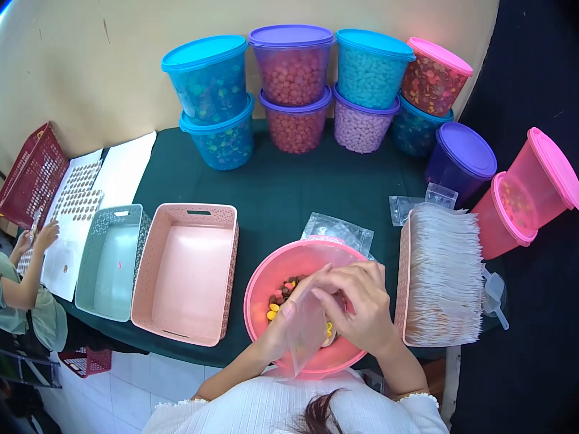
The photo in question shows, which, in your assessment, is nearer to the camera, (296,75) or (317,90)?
(296,75)

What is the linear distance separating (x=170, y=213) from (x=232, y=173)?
0.748ft

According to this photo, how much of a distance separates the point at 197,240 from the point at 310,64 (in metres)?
0.515

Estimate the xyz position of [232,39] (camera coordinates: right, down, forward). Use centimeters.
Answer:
(-13.1, -42.0, 38.7)

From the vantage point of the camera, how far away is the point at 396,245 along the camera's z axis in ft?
1.715

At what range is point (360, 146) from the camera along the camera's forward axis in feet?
2.128

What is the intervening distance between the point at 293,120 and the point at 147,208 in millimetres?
504

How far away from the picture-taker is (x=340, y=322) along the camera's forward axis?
0.212 meters

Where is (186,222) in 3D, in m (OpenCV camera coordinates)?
(-0.281, 0.016, 0.563)

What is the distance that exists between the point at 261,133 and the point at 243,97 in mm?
279

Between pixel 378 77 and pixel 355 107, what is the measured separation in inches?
4.65

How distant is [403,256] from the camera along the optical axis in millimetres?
479

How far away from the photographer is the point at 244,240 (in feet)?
1.796

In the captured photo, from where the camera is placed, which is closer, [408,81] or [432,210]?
[432,210]

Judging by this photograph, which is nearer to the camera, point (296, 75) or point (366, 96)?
point (296, 75)

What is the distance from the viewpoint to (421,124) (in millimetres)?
540

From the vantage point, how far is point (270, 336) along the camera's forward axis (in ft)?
0.651

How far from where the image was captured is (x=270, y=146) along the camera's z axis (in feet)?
2.374

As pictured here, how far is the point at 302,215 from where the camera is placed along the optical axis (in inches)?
22.84

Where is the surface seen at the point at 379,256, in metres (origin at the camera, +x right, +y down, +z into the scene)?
(0.226, 0.100, 0.520)

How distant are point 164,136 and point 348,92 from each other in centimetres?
69.7
